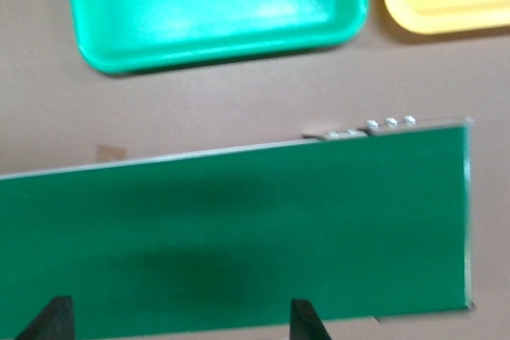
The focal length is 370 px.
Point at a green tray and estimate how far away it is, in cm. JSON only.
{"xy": [165, 5], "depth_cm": 33.7}
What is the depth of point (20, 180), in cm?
29.6
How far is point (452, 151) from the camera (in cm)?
28.1
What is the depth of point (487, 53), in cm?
33.2
